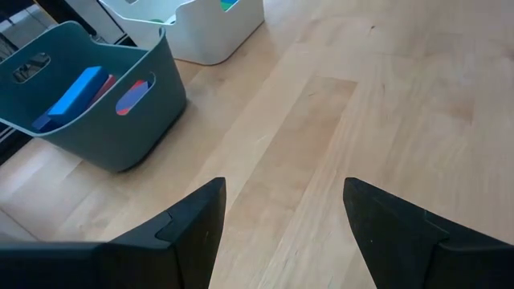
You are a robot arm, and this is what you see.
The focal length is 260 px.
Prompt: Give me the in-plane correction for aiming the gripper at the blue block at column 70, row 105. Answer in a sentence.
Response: Pointing the fingers straight at the blue block at column 70, row 105 calls for a shift of 204 mm to the left and 6 mm up.

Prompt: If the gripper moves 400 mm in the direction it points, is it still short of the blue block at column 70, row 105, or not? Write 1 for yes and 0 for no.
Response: 0

